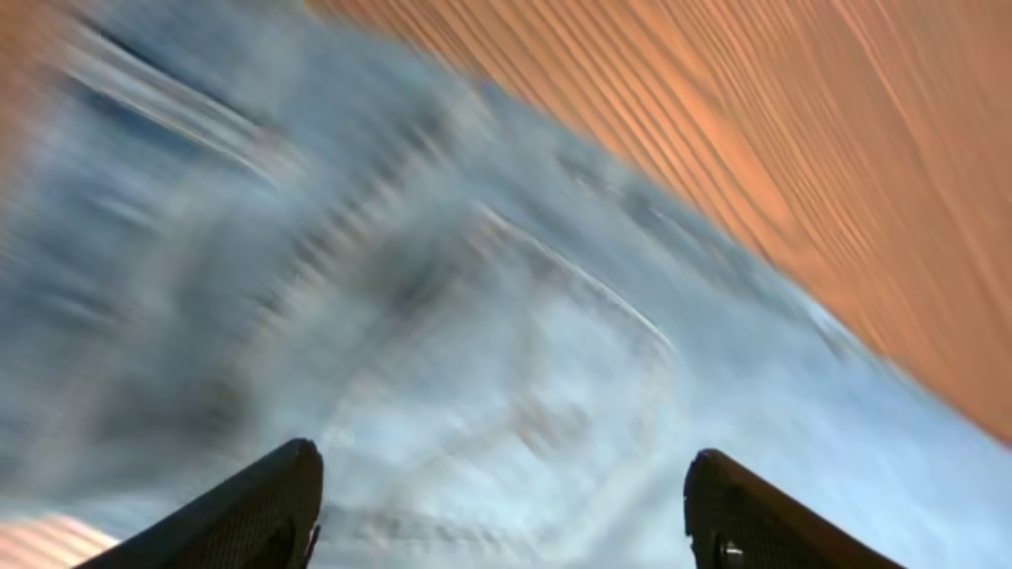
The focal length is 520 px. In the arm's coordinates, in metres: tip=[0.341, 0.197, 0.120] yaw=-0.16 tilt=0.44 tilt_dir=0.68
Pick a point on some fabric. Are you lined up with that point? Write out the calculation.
Fabric: at (332, 255)
Where the gripper would land: (412, 326)
Offset right in the picture: about -0.031 m
Offset up in the picture: about 0.030 m
Picture right, in the arm's axes = (cos(yaw), sin(yaw)) = (cos(-0.16), sin(-0.16)) = (0.987, -0.159)
Picture up, in the arm's axes = (-sin(yaw), cos(yaw)) = (0.159, 0.987)
Move = offset right * picture right + offset up * picture up = -0.031 * (0.987, -0.159) + 0.030 * (0.159, 0.987) = (-0.026, 0.035) m
Goal = tip + move = (0.341, 0.197) + (-0.026, 0.035) = (0.315, 0.232) m
Distance to move = sqrt((-0.026)^2 + 0.035^2) = 0.044 m
Lined up (within 0.02 m)? 0.044 >= 0.02, so no
